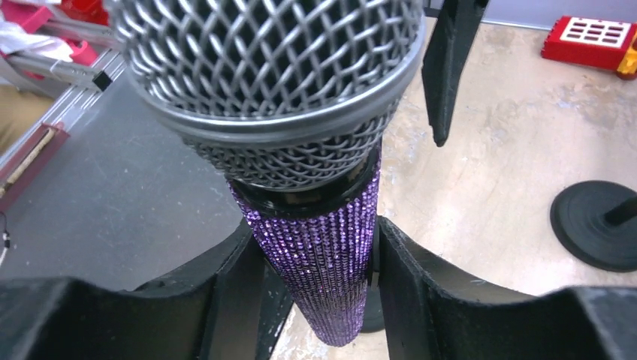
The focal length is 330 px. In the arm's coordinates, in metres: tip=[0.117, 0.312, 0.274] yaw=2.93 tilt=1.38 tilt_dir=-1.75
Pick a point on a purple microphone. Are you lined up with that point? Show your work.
Purple microphone: pixel (273, 78)
Going straight down, the gripper lands at: (353, 330)
Offset right in the picture: about 0.008 m, after correcting for the viewing angle (in raw pixels, the point is left of the landing spot)
Offset up in the picture: about -0.019 m, after correcting for the viewing angle (in raw pixels, the point is above the landing spot)
Picture right, in the arm's axes = (cos(yaw), sin(yaw)) = (cos(2.93), sin(2.93)) = (-0.978, 0.210)
Picture up, in the arm's axes = (-sin(yaw), cos(yaw)) = (-0.210, -0.978)
Move = offset right * picture right + offset up * picture up = 0.008 * (-0.978, 0.210) + (-0.019) * (-0.210, -0.978) = (-0.004, 0.020) m
Target = tip + move = (0.117, 0.312) + (-0.004, 0.020) = (0.113, 0.332) m
Length of the move = sqrt((-0.004)^2 + 0.020^2) = 0.02040 m
Lined up (within 0.02 m)? 0.02040 >= 0.02, so no
